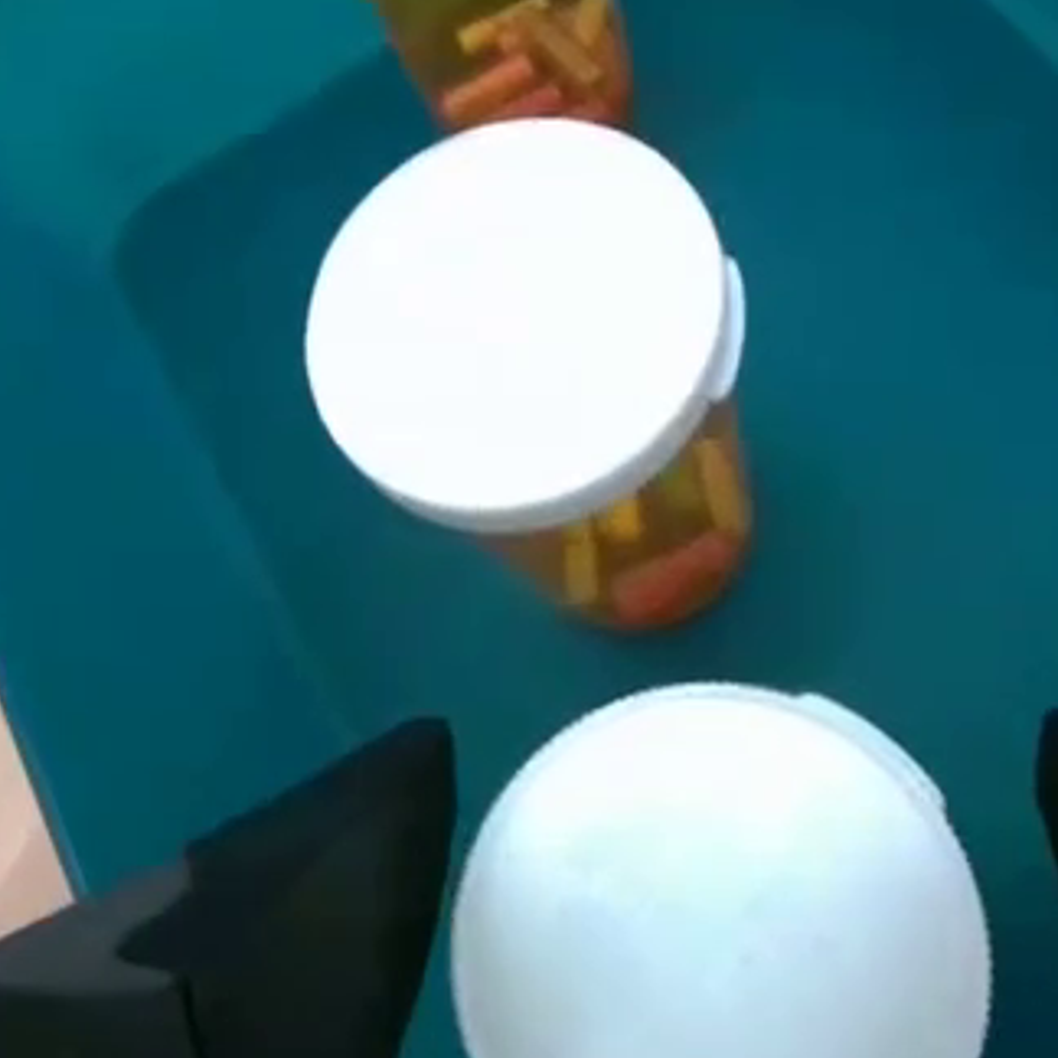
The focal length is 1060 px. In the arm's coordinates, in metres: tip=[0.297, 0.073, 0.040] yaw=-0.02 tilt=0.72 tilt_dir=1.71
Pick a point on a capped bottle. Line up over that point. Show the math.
Capped bottle: at (713, 925)
Spot straight below the gripper: (740, 760)
Gap right in the image ≈ -0.001 m
Gap up in the image ≈ -0.017 m
Image right, in the arm's axes = (cos(yaw), sin(yaw)) = (cos(-0.02), sin(-0.02)) = (1.000, -0.020)
Image up, in the arm's axes = (-sin(yaw), cos(yaw)) = (0.020, 1.000)
Move = gap right × image right + gap up × image up = -0.001 × (1.000, -0.020) + (-0.017) × (0.020, 1.000) = (-0.001, -0.017) m
Goal = tip + move = (0.297, 0.073) + (-0.001, -0.017) = (0.296, 0.056) m
Length of the move = √((-0.001)² + (-0.017)²) = 0.017 m
Lined up already (within 0.02 m)? 0.017 < 0.02, so yes
